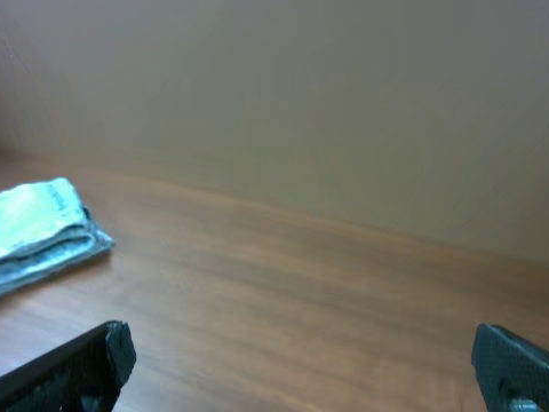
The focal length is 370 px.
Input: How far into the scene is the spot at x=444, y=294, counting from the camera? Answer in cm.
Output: 52.6
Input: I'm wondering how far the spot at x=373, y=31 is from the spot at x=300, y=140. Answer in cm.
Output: 21.1
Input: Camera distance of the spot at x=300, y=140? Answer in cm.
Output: 65.3
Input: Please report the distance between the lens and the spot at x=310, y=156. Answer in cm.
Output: 66.0
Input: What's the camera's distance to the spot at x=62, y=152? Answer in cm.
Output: 91.2
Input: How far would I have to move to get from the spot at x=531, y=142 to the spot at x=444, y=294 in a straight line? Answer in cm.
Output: 25.5
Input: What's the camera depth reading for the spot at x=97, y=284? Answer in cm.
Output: 54.5
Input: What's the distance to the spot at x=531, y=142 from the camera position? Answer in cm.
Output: 50.7
